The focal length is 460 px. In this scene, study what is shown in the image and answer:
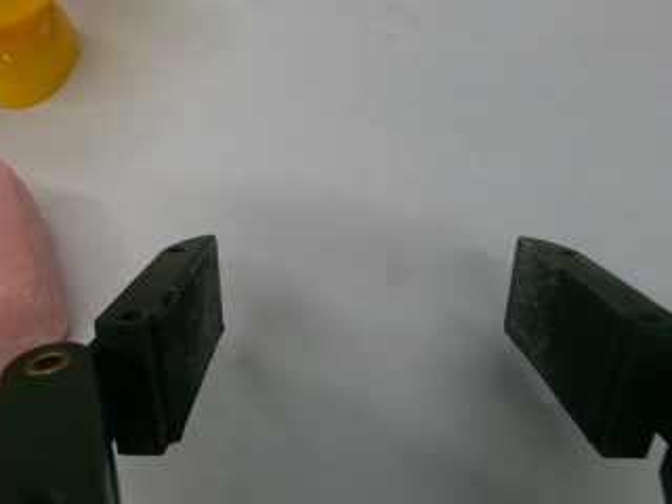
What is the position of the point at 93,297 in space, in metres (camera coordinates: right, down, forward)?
(-0.064, 0.012, 0.118)

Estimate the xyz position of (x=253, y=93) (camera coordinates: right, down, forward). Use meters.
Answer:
(-0.029, -0.055, 0.157)

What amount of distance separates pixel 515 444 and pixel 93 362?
88mm

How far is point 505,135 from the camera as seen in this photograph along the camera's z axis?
0.484 feet

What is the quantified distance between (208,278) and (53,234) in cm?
6.9

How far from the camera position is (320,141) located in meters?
0.146

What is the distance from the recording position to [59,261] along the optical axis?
0.124m

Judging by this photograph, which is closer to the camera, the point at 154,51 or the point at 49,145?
the point at 49,145

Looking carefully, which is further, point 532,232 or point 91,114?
point 91,114

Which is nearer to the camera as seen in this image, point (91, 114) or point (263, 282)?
point (263, 282)

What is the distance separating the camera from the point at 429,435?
0.102 metres

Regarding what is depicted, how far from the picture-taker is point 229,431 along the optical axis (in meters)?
0.102

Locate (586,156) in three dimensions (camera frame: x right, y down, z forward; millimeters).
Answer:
(78, -30, 144)

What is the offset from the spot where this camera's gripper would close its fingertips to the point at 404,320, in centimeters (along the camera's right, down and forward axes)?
(1.1, 0.9, 0.4)

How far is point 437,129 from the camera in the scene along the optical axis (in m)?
0.149

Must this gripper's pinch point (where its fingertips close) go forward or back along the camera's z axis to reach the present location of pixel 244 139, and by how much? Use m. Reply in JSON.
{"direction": "forward", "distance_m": 0.034}

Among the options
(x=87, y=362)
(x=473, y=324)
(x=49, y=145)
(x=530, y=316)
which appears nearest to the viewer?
(x=87, y=362)

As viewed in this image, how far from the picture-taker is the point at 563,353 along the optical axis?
0.265ft

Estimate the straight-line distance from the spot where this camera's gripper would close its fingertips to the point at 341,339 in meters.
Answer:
0.014

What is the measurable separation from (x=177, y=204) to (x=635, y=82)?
16.1 centimetres

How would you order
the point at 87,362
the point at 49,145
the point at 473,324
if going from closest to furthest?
the point at 87,362 < the point at 473,324 < the point at 49,145

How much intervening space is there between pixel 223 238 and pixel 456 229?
66 mm

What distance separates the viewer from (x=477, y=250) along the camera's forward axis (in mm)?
126

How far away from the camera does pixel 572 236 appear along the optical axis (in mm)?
129

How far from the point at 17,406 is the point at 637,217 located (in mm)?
151

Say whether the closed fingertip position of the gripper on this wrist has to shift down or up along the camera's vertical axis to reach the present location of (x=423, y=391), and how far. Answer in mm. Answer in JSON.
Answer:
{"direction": "down", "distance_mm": 24}

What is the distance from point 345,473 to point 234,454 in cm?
2.5
